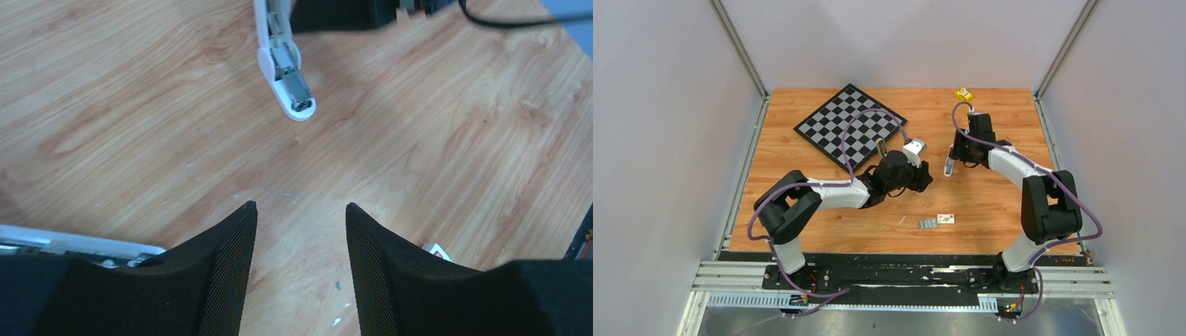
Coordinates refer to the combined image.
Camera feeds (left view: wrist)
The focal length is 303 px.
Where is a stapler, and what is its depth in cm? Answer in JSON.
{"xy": [288, 81], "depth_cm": 24.6}
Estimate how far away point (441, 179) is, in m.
0.284
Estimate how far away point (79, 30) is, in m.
0.224
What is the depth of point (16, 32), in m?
0.211
